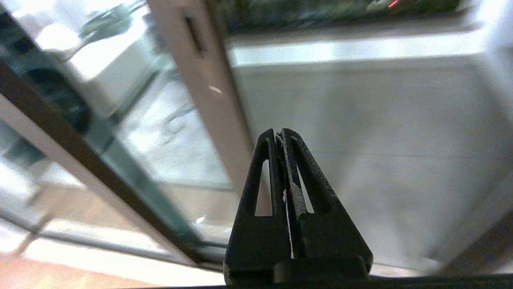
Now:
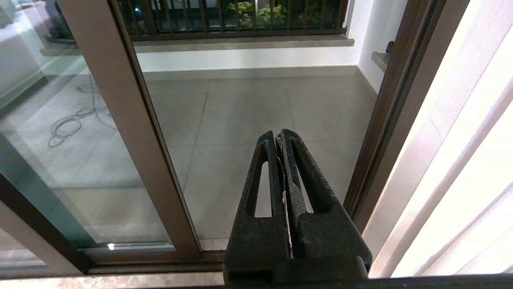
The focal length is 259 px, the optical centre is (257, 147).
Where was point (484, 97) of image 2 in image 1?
out of view
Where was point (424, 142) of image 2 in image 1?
out of view
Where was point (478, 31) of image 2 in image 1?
out of view
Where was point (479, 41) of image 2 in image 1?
out of view
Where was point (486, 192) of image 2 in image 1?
out of view
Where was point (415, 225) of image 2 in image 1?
out of view
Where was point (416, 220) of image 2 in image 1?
out of view
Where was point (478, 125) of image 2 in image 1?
out of view
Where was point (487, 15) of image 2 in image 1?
out of view
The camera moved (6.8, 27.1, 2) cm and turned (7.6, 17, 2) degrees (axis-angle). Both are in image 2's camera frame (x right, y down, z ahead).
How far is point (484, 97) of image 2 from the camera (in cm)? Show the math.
In image 1: out of view, so can't triangulate
Depth ≈ 38.7 cm
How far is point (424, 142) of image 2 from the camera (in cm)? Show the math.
In image 1: out of view, so can't triangulate
Depth ≈ 52.0 cm
